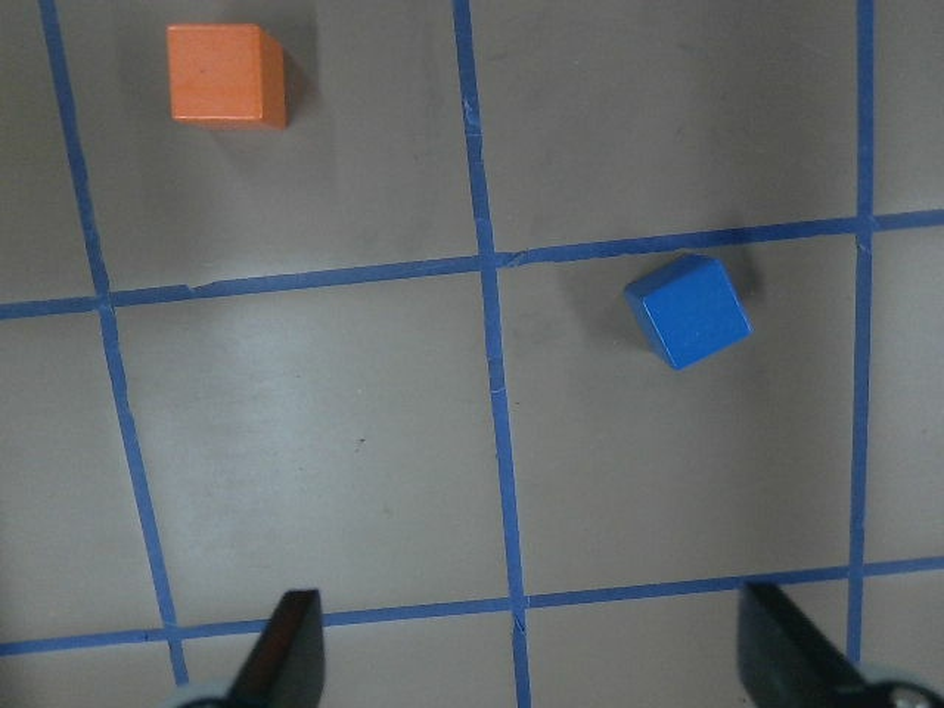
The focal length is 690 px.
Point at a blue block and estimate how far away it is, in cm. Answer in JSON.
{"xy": [689, 313], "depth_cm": 38.6}
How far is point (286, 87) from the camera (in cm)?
41.0
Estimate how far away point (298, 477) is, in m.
0.462
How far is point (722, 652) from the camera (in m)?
0.490
